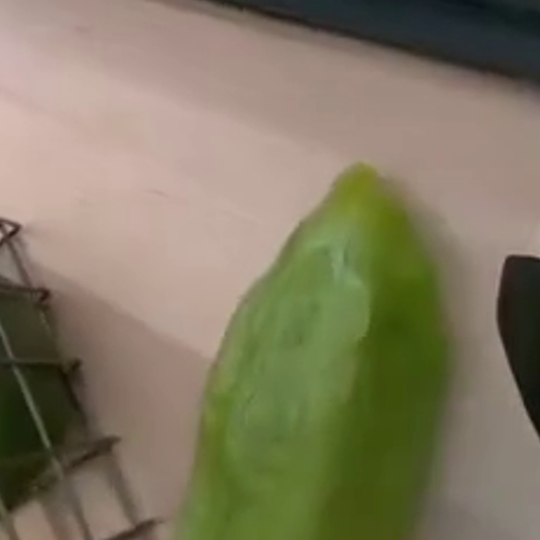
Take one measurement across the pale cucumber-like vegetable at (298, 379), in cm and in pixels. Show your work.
Physical span ≈ 5.2 cm
Edges: (216, 360), (442, 412)
Apparent span = √((442 - 216)² + (412 - 360)²) = 232 px
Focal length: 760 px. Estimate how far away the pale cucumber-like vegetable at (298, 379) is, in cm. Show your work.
Depth = focal length · physical span / apparent span = 760 · 5.2 / 232 = 17.0 cm
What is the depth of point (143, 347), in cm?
24.2
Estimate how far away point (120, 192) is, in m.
0.257
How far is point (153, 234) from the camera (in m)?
0.247
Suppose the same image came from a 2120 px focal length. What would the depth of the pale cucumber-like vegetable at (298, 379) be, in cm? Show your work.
Depth = focal length · physical span / apparent span = 2120 · 5.2 / 232 = 47.5 cm
